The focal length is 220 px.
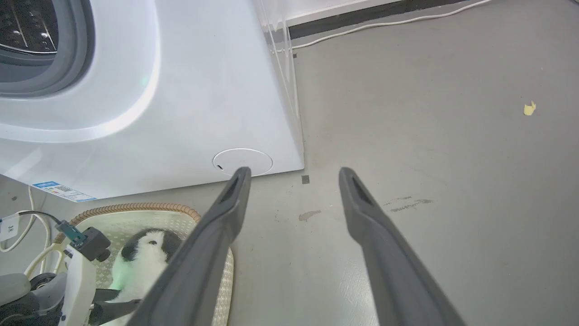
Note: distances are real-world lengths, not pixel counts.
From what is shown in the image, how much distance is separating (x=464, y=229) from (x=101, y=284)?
70.1 cm

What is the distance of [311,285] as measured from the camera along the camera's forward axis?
41.4 cm

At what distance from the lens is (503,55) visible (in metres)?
0.54

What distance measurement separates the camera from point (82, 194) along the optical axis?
0.52 metres

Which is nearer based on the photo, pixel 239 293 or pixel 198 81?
pixel 198 81

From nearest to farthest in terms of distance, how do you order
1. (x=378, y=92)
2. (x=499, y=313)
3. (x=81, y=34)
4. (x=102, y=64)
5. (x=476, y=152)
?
(x=81, y=34) < (x=102, y=64) < (x=499, y=313) < (x=476, y=152) < (x=378, y=92)

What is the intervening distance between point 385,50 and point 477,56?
0.755 ft

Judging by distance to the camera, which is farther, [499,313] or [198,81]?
[499,313]

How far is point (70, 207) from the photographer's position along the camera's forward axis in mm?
606

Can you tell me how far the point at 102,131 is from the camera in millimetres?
344

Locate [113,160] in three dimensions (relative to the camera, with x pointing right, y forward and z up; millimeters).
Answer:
(-330, 401, 36)

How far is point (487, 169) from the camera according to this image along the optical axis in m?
0.45

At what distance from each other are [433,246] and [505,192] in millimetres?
188

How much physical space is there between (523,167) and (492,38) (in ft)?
1.25

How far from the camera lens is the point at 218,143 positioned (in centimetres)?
38.3

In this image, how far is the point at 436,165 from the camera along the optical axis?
1.543 ft

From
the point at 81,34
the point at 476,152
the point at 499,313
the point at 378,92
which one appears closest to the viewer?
the point at 81,34

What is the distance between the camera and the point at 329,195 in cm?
48.9

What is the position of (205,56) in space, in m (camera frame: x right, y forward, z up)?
(-0.099, 0.251, 0.142)

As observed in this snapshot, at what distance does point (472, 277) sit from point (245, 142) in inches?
17.91

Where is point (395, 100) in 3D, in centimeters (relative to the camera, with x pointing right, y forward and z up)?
(26.3, 55.0, 19.9)

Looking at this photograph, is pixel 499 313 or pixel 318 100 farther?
pixel 318 100

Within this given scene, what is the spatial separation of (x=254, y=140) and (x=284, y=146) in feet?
0.18
